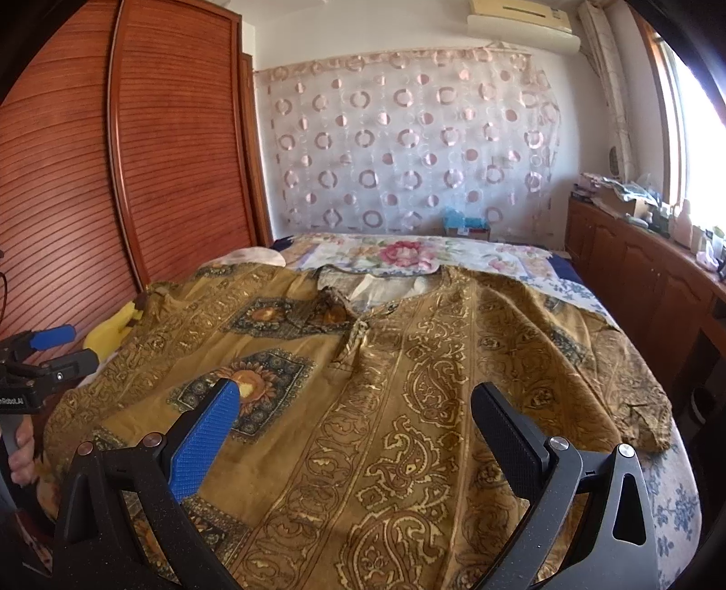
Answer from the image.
The depth of point (x=180, y=197) is 33.4 in.
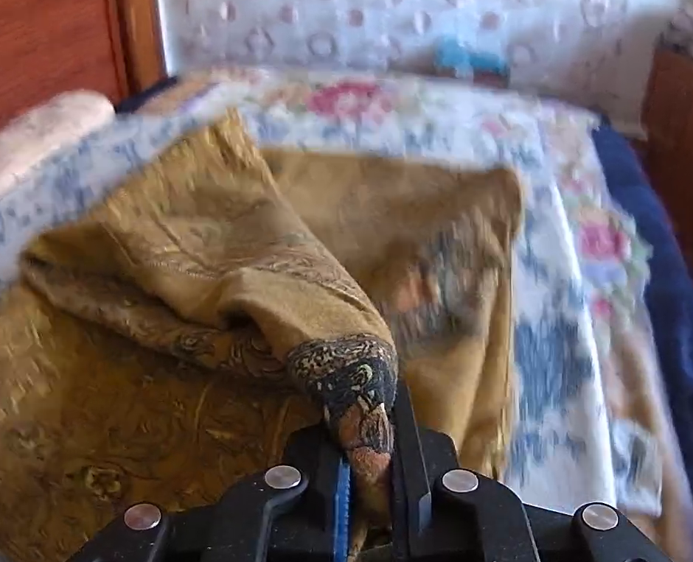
The depth of point (x=12, y=486) is 5.7 in.
